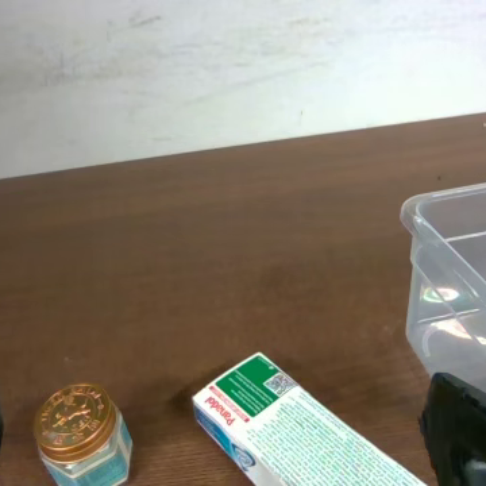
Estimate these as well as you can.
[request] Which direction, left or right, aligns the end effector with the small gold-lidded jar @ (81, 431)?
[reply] My answer: left.
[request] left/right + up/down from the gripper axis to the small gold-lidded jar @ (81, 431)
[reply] It's 6.4 cm left and 10.1 cm down in the gripper's frame.
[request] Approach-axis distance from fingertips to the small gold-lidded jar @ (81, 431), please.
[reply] About 7.8 cm.
